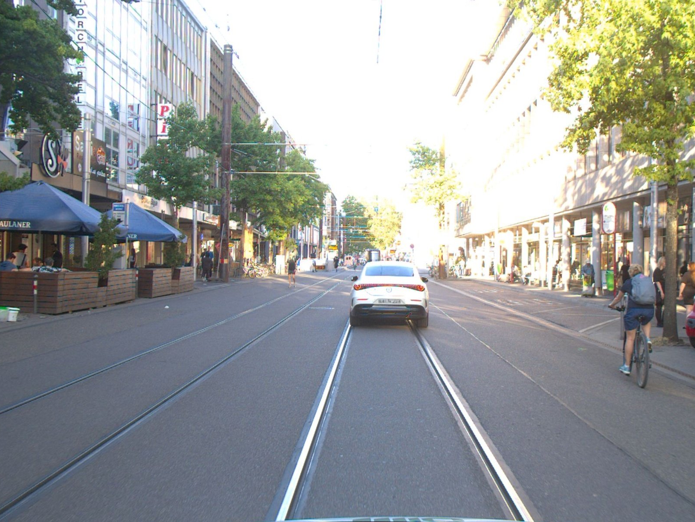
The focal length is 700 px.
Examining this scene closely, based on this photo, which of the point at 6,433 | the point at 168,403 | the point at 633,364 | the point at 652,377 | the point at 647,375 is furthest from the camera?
the point at 633,364

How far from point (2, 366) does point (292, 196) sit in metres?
49.4

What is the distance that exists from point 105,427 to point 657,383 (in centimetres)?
718

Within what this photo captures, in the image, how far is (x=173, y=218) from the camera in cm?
3649

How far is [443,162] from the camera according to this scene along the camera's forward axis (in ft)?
194

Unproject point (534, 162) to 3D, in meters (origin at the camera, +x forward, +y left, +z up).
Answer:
(43.66, -11.77, 5.90)

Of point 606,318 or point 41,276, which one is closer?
point 41,276

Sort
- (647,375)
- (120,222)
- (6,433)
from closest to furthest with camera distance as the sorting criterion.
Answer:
(6,433) → (647,375) → (120,222)

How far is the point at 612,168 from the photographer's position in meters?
28.7

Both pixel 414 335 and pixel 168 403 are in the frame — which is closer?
pixel 168 403

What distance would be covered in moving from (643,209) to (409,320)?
14.9m

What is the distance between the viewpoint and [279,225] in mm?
61086

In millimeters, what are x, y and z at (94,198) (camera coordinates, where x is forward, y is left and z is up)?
(28584, 10156, 2414)

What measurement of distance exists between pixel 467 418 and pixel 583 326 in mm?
11987

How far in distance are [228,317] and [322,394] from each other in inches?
419

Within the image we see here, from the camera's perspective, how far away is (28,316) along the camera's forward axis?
17.1 m

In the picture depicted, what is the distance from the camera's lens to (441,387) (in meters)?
8.44

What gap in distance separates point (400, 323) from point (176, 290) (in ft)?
45.0

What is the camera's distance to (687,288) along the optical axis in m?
16.8

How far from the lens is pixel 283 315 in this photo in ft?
63.6

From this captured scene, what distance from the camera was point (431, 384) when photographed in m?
8.58

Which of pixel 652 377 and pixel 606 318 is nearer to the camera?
pixel 652 377

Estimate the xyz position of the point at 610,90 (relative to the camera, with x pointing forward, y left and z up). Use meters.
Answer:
(13.71, -5.20, 3.22)
